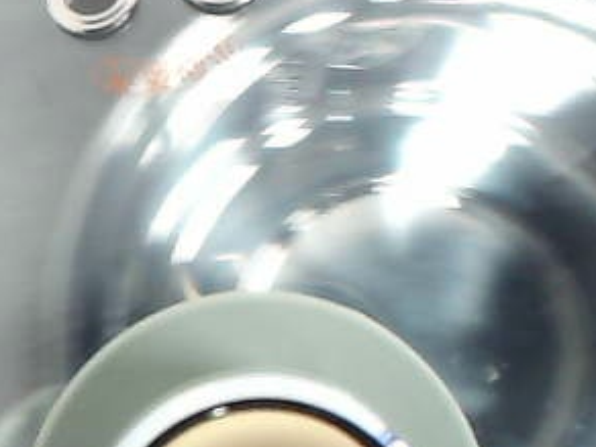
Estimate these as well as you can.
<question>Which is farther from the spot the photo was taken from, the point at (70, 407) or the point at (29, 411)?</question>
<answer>Farther: the point at (29, 411)</answer>
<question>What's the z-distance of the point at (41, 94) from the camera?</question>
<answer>About 42.4cm.</answer>
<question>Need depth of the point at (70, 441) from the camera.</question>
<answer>The depth is 11.0cm.</answer>
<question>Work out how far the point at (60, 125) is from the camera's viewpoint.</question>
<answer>That's 42.2cm.</answer>
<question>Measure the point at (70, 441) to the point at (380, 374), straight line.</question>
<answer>Around 3.8cm.</answer>
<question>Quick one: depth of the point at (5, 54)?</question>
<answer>Its depth is about 42.3cm.</answer>
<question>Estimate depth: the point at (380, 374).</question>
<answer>Somewhere near 11.1cm.</answer>
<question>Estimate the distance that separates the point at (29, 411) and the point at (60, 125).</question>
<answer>It comes to 17.9cm.</answer>
